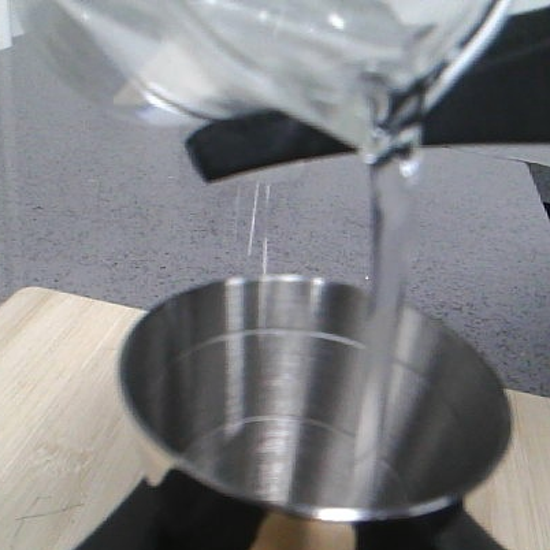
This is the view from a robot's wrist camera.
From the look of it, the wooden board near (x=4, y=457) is 0.235 m from the camera.
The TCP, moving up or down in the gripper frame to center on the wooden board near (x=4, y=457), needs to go 0.061 m down.
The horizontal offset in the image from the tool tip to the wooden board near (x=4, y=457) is 0.097 m left.
